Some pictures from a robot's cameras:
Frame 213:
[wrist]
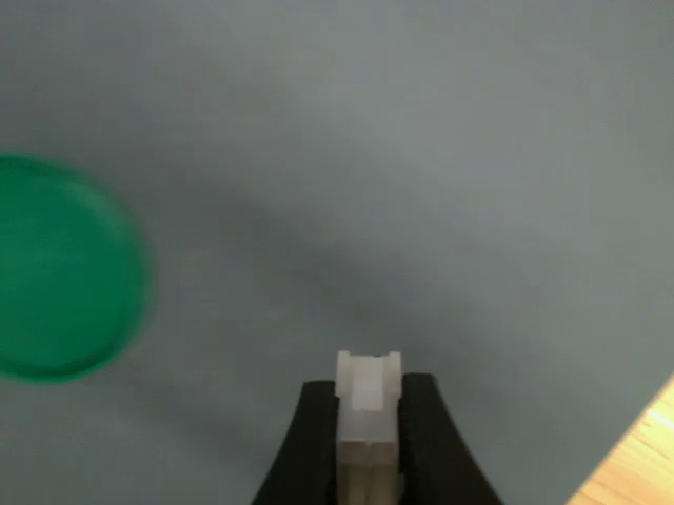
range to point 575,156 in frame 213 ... 219 mm
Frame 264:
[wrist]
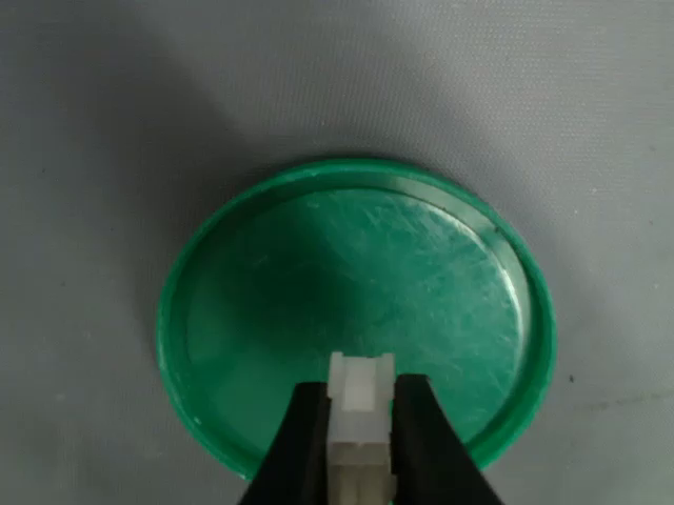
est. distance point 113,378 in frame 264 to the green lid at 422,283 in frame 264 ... 76 mm
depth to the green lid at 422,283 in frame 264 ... 139 mm
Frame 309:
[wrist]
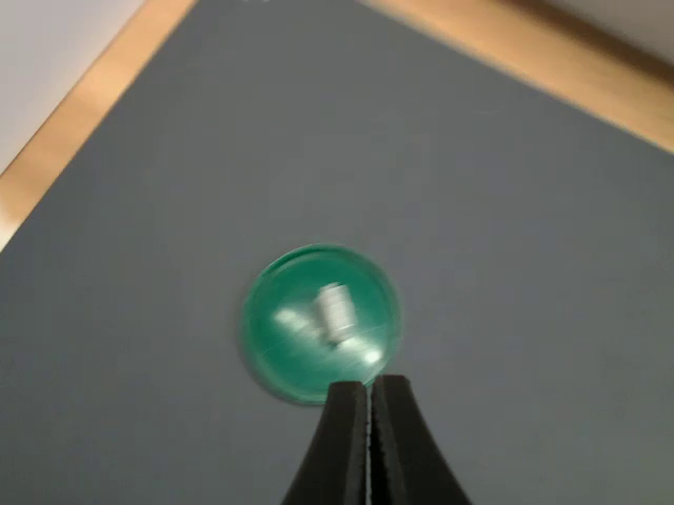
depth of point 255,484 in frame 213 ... 256 mm
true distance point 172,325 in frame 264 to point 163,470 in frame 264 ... 45 mm
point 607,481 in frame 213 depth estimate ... 251 mm
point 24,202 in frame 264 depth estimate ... 136 mm
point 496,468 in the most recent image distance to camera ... 347 mm
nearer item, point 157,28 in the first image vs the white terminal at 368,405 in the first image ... the white terminal at 368,405 in the first image
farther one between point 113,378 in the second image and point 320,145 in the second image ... point 113,378 in the second image
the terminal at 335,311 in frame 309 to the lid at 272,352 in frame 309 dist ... 43 mm
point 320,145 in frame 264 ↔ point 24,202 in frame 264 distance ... 63 mm
